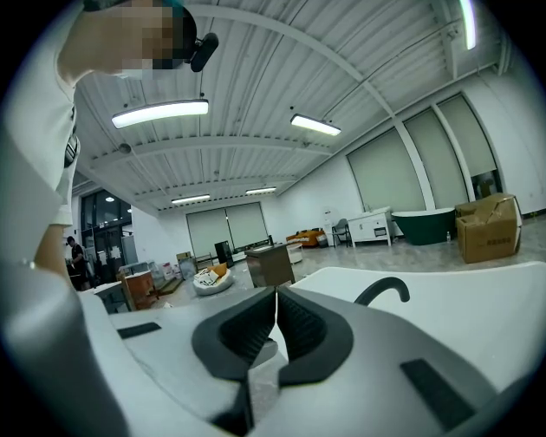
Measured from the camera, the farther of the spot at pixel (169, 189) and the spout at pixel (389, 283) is the spot at pixel (169, 189).
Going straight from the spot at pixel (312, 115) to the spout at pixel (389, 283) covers 2.89 meters.
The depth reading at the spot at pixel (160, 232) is 4.27 meters.
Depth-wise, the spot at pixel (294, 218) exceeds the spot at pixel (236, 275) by 2.38 meters.
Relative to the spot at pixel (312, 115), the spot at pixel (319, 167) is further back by 2.14 meters.
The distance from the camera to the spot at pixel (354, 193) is 3.34 meters.
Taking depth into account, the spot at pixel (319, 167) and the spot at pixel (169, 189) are 4.78 meters apart.
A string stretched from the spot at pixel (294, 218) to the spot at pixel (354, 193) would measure 2.96 meters.
